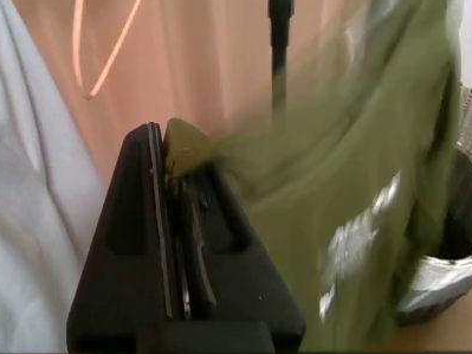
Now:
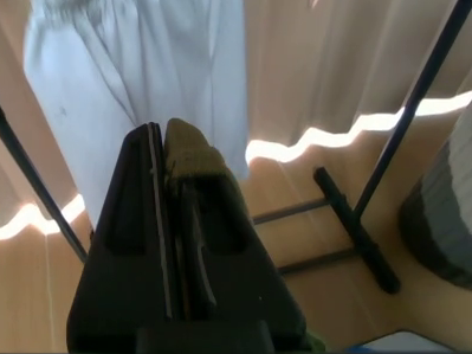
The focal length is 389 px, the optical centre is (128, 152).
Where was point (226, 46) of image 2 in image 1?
[55, 148]
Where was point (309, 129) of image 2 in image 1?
hidden
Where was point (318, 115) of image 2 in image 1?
hidden
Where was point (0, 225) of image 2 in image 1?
out of view
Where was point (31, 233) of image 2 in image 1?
out of view
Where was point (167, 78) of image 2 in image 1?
out of view
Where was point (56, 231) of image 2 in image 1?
out of view
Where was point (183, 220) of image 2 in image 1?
on the gripper
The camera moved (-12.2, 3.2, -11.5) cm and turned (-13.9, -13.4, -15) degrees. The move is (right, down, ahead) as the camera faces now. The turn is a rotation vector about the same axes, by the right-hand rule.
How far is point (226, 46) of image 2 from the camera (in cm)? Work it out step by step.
In image 1: (55, 148)
Lens distortion: small
With the camera's turn undone = (55, 148) rotated by (13.9, 13.4, 15) degrees = (161, 46)
Parallax in x = 161 - 226 = -65 px
Pixels from centre = 161 - 128 = 33 px
Depth = (focal length · move right - pixels from centre · move ahead) / parallax = (389 · (-12.2) - 33 · (-11.5)) / (-65) = (-4745.8 - (-379.5)) / (-65) = -4366.3 / (-65) = 67.2 cm
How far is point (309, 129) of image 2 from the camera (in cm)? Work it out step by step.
In image 1: hidden, so can't triangulate
Estimated depth ≈ 126.4 cm
